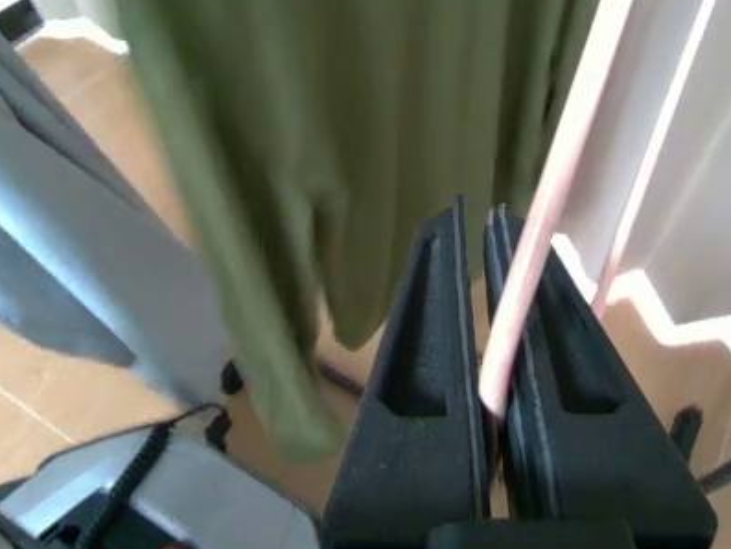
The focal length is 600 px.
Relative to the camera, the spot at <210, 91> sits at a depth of 43 cm.
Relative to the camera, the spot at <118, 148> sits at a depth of 126 cm.
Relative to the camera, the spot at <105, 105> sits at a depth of 131 cm.
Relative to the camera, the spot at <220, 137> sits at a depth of 46 cm.
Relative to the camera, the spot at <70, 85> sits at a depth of 133 cm.
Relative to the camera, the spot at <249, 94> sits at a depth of 45 cm.
